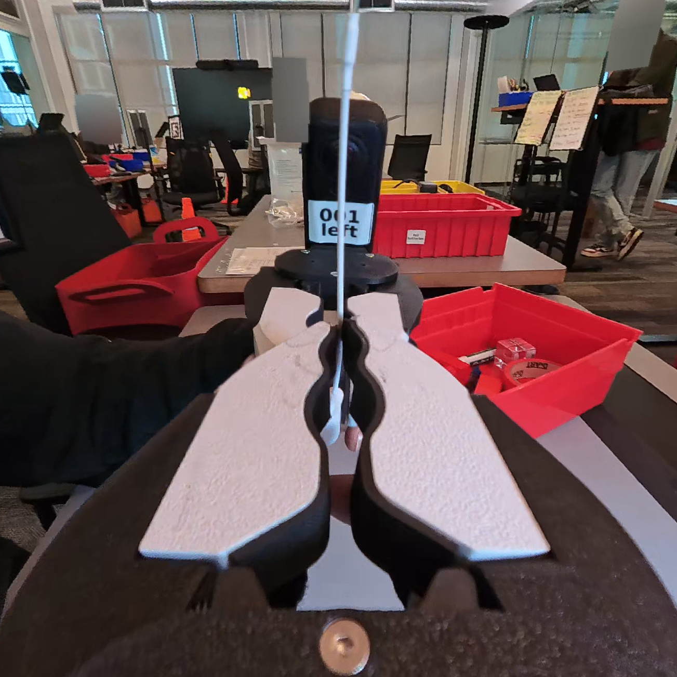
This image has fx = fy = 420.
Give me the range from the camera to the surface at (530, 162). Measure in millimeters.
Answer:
3674 millimeters
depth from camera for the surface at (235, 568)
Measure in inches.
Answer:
2.4 inches
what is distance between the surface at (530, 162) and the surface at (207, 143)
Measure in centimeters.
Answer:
314.8 centimeters
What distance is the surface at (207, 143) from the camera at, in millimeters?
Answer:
4413 millimeters
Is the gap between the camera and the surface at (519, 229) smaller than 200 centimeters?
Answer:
No
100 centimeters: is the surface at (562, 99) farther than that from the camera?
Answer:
Yes
